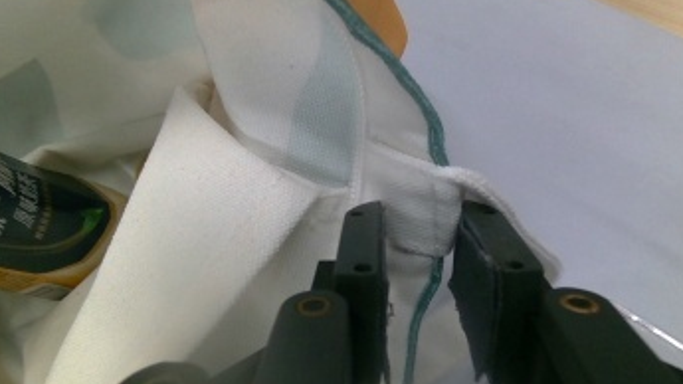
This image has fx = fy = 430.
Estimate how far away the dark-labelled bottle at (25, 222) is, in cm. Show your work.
Actual size: about 5.0 cm
Edge pixels: (2, 289), (44, 170)
Size in pixels = sqrt((44 - 2)^2 + (289 - 170)^2) = 126 px
Distance = focal length * actual size / size in pixels = 430 * 5.0 / 126 = 17.1 cm
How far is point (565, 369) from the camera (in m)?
0.06
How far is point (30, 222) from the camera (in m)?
0.16
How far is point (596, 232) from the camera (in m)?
0.20
